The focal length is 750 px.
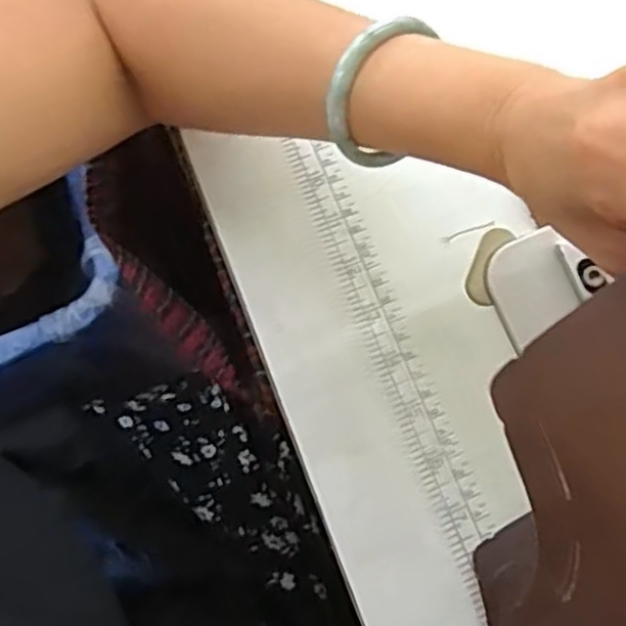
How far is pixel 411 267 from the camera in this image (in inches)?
14.80

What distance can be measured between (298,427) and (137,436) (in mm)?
211

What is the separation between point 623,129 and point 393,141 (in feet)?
0.375

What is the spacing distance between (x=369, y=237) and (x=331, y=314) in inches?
1.75

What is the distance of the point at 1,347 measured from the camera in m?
0.548

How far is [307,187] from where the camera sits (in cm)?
38.6

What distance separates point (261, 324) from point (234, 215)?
0.058 metres

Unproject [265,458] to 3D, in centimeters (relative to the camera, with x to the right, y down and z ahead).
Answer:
(-2.8, 9.4, 51.6)

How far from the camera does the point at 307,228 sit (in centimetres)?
38.3

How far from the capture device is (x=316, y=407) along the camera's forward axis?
36.3 centimetres

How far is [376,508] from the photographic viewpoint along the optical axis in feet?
1.140

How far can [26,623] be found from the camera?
0.837 ft

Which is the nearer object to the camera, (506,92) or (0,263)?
(506,92)

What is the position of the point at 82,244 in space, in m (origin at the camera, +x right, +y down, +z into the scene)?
(-0.161, -0.052, 0.563)

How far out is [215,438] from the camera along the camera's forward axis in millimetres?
534

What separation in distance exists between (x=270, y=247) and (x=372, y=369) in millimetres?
81

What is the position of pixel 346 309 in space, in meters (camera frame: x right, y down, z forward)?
(0.018, -0.003, 0.373)

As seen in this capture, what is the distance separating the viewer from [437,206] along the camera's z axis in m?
0.385

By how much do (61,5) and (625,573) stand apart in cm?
30.4
